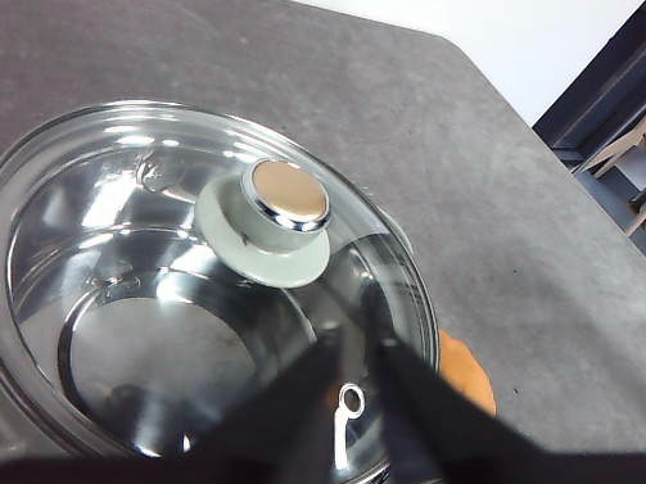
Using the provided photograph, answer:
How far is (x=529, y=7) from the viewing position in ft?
3.712

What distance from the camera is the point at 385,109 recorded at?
782 mm

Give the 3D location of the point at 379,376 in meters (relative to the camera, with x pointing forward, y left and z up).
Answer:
(0.122, -0.012, -0.028)

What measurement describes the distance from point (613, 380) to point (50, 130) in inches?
23.91

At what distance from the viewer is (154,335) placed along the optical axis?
383mm

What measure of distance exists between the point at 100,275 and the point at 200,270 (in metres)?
0.060

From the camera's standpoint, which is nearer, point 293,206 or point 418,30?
point 293,206

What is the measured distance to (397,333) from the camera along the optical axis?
0.339 meters

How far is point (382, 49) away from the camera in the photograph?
90.2 centimetres

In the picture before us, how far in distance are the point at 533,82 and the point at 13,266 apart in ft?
4.428

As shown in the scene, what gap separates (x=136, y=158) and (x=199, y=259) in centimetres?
7.7

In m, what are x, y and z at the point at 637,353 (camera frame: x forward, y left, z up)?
(0.699, -0.384, -0.137)

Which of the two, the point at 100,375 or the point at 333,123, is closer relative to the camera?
the point at 100,375

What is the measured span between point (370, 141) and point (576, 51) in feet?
2.977

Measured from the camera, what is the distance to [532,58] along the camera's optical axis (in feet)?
4.227

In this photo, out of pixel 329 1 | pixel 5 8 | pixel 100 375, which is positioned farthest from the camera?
pixel 329 1

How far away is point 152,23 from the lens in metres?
0.638

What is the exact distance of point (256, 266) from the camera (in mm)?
261

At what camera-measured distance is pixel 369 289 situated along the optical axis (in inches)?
14.30

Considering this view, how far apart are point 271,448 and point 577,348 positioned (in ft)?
2.100

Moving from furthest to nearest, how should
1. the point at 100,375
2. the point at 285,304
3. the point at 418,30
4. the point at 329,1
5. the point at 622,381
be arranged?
1. the point at 418,30
2. the point at 329,1
3. the point at 622,381
4. the point at 285,304
5. the point at 100,375

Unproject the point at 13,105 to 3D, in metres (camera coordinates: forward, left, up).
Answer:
(0.472, 0.242, 0.107)

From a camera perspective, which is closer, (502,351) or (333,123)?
(502,351)
